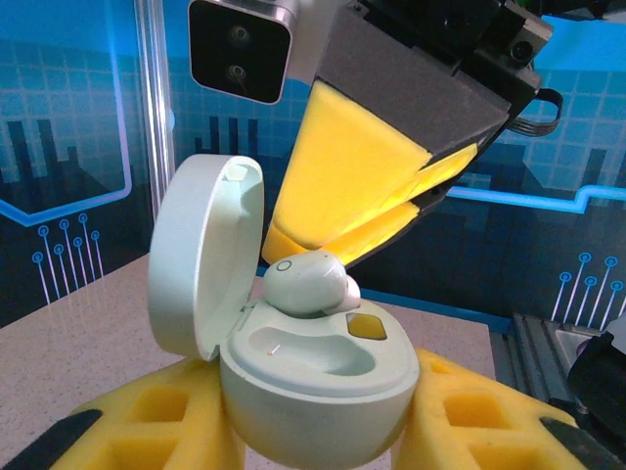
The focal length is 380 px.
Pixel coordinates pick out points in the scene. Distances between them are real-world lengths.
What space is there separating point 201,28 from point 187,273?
127mm

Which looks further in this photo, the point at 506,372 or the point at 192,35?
the point at 506,372

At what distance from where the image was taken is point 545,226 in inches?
24.08

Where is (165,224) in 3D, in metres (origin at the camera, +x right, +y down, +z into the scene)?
(-0.026, -0.002, 0.068)

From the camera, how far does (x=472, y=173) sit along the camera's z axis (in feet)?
2.046

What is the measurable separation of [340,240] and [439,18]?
76mm

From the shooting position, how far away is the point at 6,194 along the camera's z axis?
1.795 ft

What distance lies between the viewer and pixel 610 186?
56.6 centimetres

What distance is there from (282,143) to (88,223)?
38.1 centimetres

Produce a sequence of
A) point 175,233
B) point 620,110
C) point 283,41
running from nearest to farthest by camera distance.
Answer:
1. point 175,233
2. point 283,41
3. point 620,110

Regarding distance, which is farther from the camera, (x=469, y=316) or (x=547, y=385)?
(x=469, y=316)

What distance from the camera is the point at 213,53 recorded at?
160 mm

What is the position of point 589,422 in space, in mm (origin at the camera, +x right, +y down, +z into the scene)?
(288, 196, 393)

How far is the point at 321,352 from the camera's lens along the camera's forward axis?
76 millimetres

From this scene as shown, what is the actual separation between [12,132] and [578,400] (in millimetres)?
845

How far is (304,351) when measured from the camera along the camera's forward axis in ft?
0.251

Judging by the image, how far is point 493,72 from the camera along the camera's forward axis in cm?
11.6
